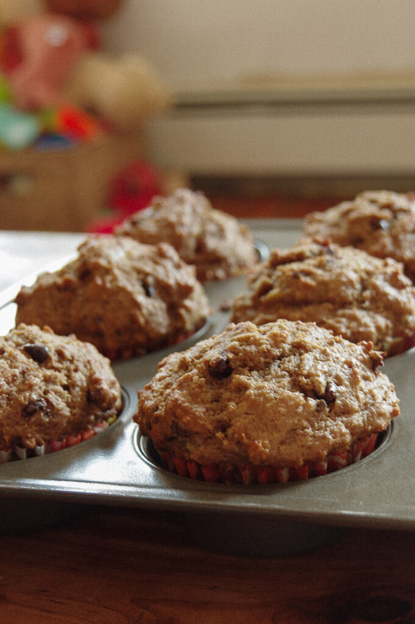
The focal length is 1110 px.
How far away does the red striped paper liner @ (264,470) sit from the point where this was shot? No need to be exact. 31 centimetres.
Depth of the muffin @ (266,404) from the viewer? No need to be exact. 31 centimetres.
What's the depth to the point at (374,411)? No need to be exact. 32 centimetres.
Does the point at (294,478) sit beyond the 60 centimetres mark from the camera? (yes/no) No.
